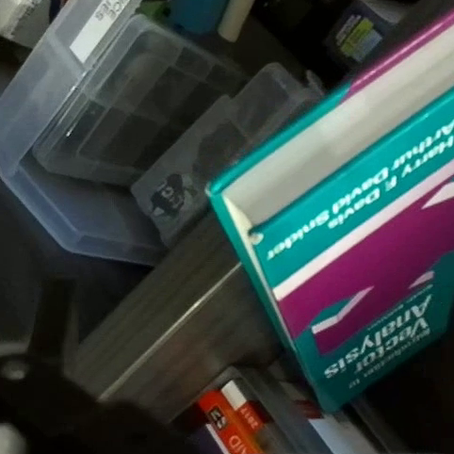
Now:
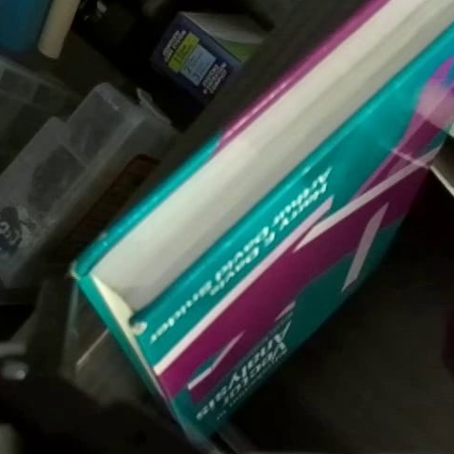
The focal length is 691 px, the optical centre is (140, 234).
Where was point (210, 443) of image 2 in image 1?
[342, 414]
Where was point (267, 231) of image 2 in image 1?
[387, 173]
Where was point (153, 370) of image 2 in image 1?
[272, 293]
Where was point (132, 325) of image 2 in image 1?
[250, 235]
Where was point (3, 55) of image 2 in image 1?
[184, 35]
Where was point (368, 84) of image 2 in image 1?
out of view
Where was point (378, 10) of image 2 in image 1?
out of view
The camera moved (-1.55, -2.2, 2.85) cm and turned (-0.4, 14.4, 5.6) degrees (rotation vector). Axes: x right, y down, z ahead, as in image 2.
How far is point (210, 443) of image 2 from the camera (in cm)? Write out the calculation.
Match in image 1: (342, 414)
Lens distortion: small
With the camera's turn undone = (342, 414) rotated by (0.4, -14.4, -5.6) degrees = (178, 390)
Disparity in y = 390 - 443 = -53 px
Pixels from centre = 390 - 234 = 156 px
Depth = (focal length * move down - pixels from centre * move ahead) / disparity = (691 * (-2.2) - 156 * 2.85) / (-53) = (-1520.2 - 444.6) / (-53) = -1964.8 / (-53) = 37.1 cm
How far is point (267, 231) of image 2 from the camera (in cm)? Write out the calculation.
Match in image 1: (387, 173)
Lens distortion: small
With the camera's turn undone = (387, 173) rotated by (0.4, -14.4, -5.6) degrees = (197, 157)
Disparity in y = 157 - 231 = -74 px
Pixels from centre = 157 - 234 = -77 px
Depth = (focal length * move down - pixels from centre * move ahead) / disparity = (691 * (-2.2) - (-77) * 2.85) / (-74) = (-1520.2 - (-219.45)) / (-74) = -1300.75 / (-74) = 17.6 cm
